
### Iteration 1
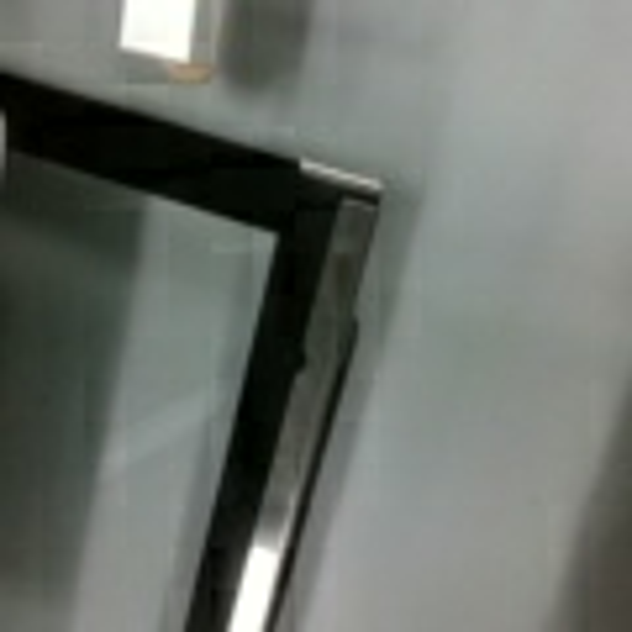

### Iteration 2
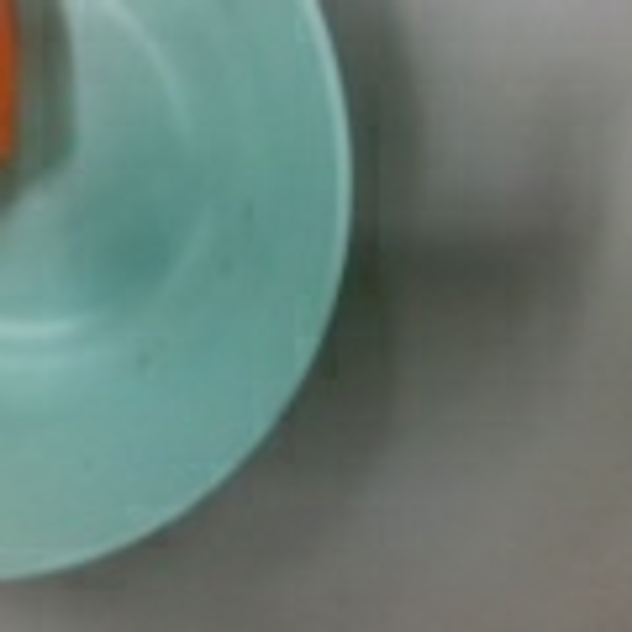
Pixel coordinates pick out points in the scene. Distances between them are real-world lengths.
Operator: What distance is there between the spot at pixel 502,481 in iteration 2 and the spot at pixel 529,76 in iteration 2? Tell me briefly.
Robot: roughly 9.0cm
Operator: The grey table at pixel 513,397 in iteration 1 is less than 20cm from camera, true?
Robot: No
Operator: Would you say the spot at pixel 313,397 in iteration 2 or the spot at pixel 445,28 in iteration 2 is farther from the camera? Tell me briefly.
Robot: Probably the spot at pixel 313,397 in iteration 2.
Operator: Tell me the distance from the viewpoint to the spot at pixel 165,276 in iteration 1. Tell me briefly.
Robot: I'd say 31.4cm.
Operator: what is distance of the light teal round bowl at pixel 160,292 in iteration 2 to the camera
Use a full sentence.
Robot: The light teal round bowl at pixel 160,292 in iteration 2 sits about 16.2cm away.
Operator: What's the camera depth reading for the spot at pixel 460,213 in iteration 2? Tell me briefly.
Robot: 16.7cm or so.
